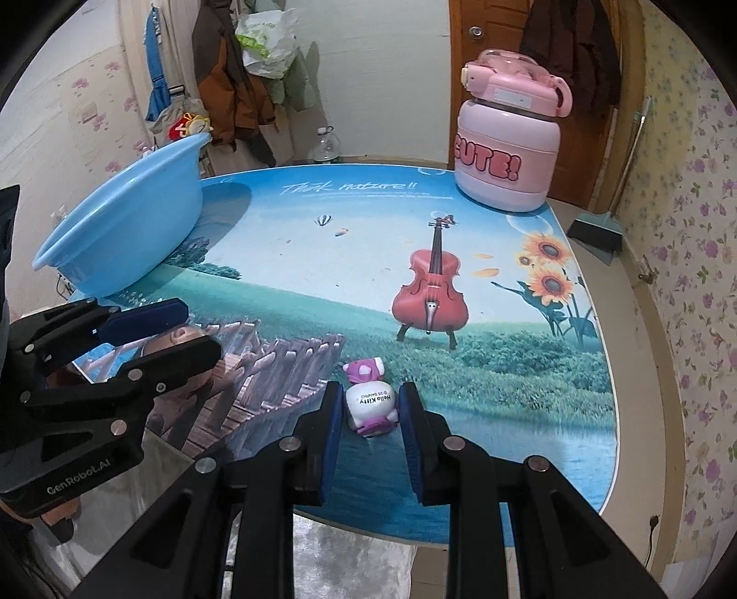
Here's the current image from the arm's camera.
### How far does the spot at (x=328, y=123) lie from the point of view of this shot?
About 138.1 cm.

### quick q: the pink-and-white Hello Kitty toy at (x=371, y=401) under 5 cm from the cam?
Nope.

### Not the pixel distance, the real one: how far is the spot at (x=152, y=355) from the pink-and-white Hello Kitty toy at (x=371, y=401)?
About 9.9 cm.

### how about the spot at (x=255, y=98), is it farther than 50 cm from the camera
Yep.

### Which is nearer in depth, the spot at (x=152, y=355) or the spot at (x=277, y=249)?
The spot at (x=152, y=355).

